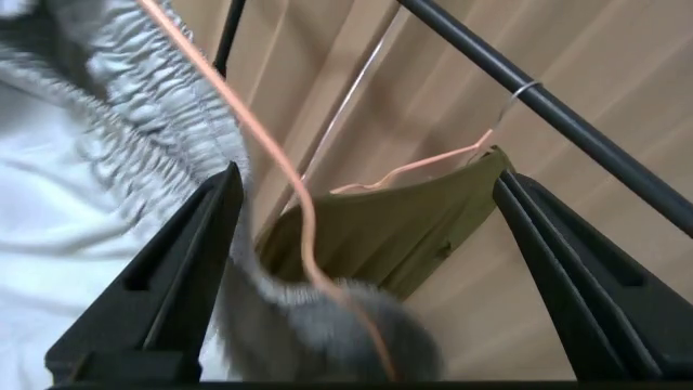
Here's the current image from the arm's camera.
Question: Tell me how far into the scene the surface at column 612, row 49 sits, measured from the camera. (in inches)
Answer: around 18.0 in

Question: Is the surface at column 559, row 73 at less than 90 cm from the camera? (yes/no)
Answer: yes

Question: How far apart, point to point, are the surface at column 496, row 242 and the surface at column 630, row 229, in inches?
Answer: around 8.5 in

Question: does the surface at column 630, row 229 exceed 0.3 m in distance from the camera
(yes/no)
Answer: yes

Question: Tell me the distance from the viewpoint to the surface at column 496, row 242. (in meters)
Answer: around 0.702 m

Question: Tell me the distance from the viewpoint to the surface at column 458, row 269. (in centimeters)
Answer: around 78.0 cm

